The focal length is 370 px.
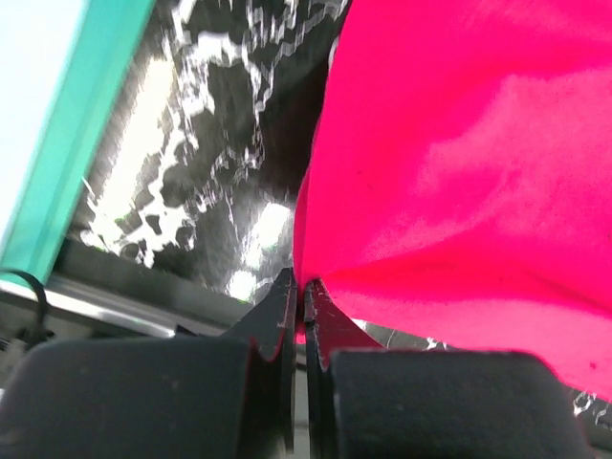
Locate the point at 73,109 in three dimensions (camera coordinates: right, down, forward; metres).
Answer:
(-0.139, -0.073, 0.219)

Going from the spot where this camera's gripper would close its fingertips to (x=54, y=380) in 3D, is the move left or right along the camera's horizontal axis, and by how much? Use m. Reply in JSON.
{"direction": "left", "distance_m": 0.019}

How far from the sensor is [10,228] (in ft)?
0.770

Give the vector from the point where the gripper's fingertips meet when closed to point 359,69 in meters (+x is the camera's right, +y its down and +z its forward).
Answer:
(0.029, -0.104, 0.043)

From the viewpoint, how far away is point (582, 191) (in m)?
0.251

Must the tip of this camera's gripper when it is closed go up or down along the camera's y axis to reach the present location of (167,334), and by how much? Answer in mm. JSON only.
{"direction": "down", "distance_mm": 56}

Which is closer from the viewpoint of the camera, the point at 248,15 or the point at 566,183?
the point at 248,15

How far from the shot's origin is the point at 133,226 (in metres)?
0.250

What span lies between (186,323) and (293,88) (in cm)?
18.6

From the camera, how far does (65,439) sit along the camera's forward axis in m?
0.028

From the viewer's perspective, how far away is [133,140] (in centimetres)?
23.2

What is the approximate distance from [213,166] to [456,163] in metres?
0.155

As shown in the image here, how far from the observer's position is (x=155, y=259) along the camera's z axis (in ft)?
0.856

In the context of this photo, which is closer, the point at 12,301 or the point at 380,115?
the point at 380,115

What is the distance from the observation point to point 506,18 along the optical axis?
7.81 inches

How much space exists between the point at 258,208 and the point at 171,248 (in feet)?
0.219

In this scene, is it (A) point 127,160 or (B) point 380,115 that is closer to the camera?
(B) point 380,115

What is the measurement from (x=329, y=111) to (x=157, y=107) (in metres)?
0.109

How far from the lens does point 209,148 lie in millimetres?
242

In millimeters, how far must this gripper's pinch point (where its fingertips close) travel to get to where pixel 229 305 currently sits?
152

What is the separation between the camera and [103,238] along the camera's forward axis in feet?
0.818

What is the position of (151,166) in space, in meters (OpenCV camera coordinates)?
(-0.101, -0.043, 0.240)

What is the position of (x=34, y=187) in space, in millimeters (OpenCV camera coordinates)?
(-170, -28, 230)

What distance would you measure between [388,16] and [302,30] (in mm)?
64

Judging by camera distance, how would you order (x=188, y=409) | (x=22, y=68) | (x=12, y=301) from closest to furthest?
(x=188, y=409)
(x=22, y=68)
(x=12, y=301)

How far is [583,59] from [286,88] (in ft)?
0.584

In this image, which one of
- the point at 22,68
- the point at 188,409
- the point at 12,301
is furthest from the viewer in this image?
the point at 12,301
